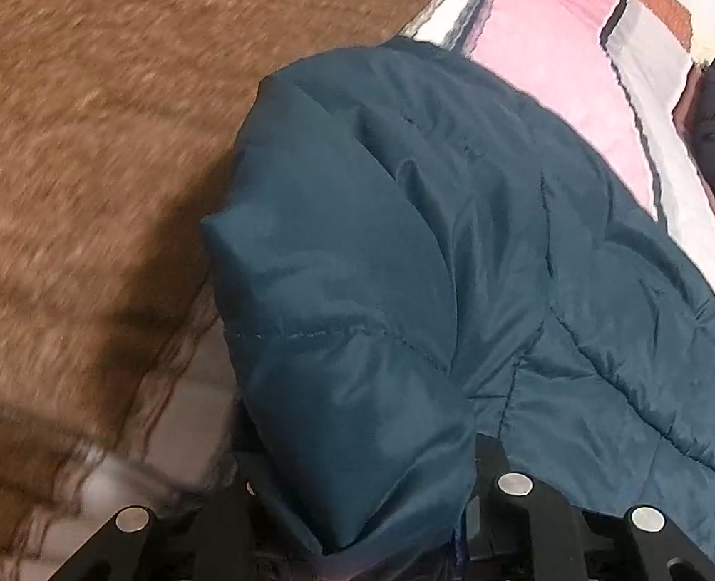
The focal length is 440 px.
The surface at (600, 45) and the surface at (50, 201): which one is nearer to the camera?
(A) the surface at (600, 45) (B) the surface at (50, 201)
B
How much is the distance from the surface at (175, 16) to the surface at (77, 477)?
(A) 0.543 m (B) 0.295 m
B
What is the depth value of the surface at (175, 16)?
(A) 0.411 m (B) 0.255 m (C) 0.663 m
B
